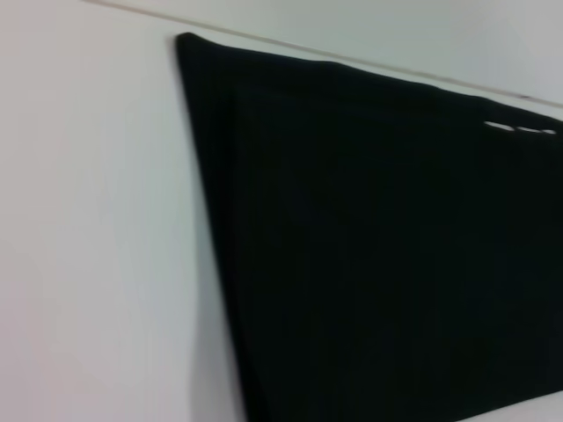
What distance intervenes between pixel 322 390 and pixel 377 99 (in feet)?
0.739

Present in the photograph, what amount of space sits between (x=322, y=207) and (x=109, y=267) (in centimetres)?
12.4

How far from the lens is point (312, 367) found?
0.249 meters

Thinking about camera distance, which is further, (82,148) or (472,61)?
(472,61)

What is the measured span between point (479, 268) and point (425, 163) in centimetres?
8.0

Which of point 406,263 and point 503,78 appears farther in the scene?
point 503,78

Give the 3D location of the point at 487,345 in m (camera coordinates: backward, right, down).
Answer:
(-0.314, 0.123, 0.077)

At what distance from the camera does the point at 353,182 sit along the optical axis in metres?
0.327

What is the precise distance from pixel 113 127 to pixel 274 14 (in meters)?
0.173

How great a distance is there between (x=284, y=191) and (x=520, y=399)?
0.179 m

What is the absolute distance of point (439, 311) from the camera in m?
0.308

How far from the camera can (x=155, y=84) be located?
0.299 meters

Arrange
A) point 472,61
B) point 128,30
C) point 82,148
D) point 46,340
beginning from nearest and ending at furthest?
1. point 46,340
2. point 82,148
3. point 128,30
4. point 472,61

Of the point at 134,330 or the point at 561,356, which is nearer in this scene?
the point at 134,330

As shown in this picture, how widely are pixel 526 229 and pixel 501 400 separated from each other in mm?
146

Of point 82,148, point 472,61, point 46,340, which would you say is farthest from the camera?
point 472,61

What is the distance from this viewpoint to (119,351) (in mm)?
216

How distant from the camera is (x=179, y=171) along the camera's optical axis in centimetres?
27.6

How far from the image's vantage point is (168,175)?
10.68 inches

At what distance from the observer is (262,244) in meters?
0.269

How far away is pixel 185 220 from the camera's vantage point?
262 mm

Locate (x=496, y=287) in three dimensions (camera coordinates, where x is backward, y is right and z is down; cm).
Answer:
(-34.6, 14.1, 4.7)

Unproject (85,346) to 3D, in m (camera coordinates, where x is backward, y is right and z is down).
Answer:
(-0.210, -0.074, 0.052)
